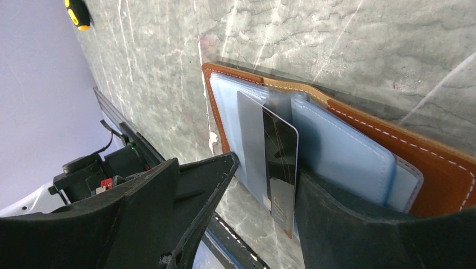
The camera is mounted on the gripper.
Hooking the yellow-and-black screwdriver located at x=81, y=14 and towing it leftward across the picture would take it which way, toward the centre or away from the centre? away from the centre
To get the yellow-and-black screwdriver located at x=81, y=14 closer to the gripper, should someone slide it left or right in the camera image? right
